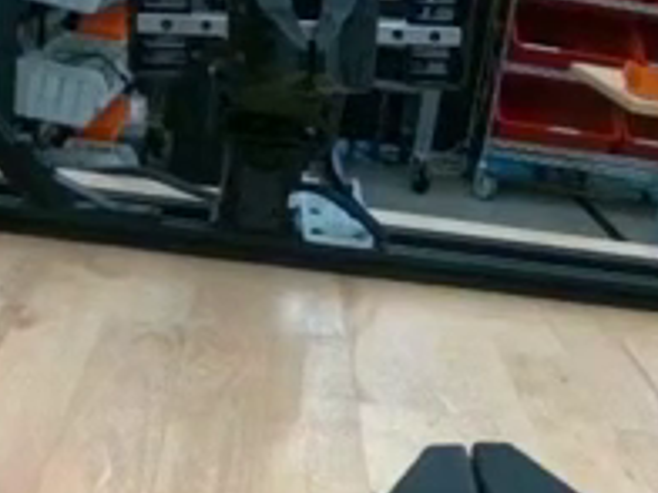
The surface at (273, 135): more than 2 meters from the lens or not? no
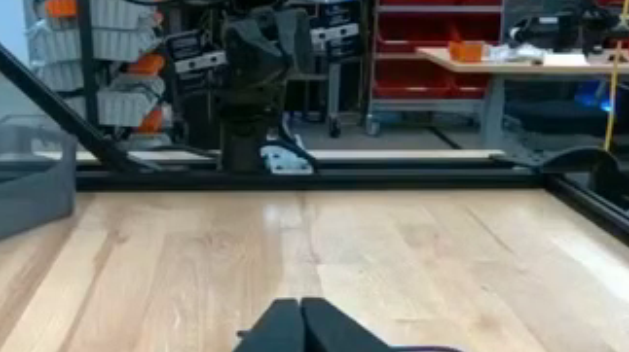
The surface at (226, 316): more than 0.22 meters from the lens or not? yes
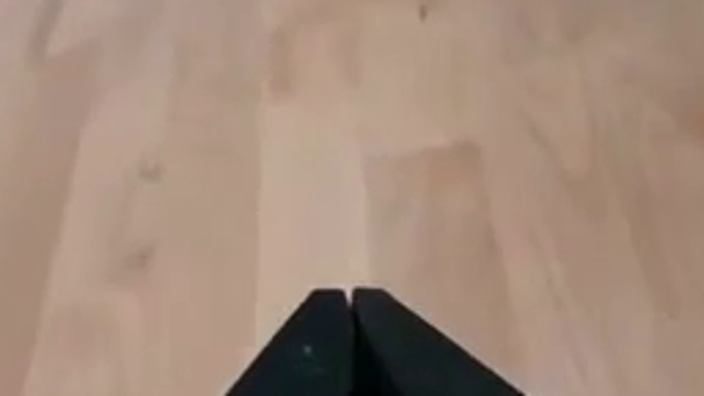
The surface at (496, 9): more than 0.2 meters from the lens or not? yes
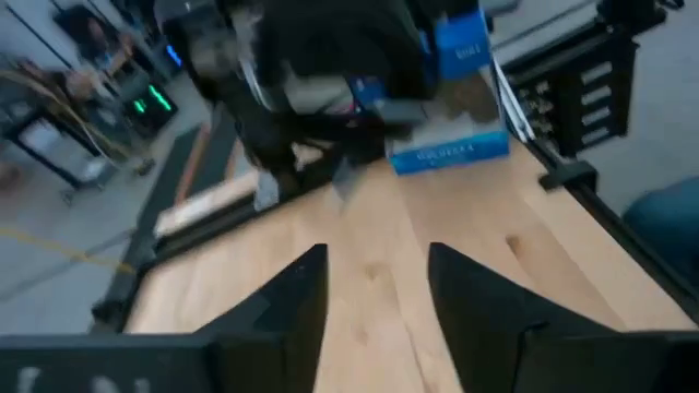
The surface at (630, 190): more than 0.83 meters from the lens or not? yes
